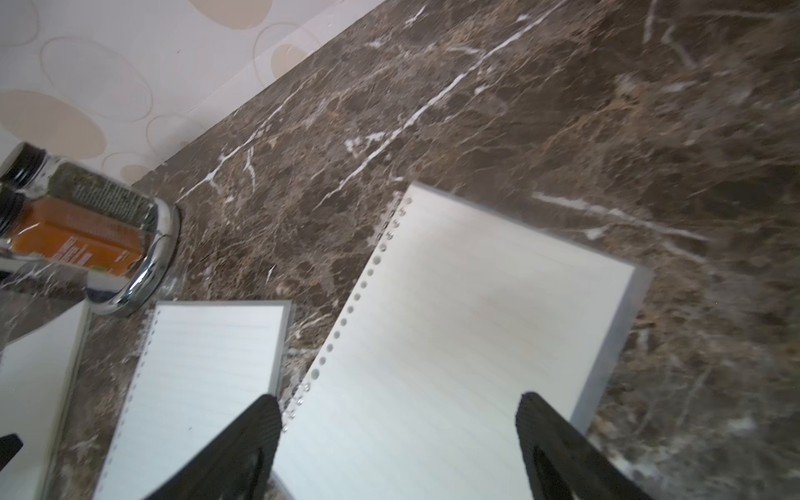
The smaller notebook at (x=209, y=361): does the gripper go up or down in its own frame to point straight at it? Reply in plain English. It's down.
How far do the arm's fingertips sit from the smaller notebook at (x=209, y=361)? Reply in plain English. Approximately 0.231 metres.
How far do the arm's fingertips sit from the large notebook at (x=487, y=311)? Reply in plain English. Approximately 0.089 metres.
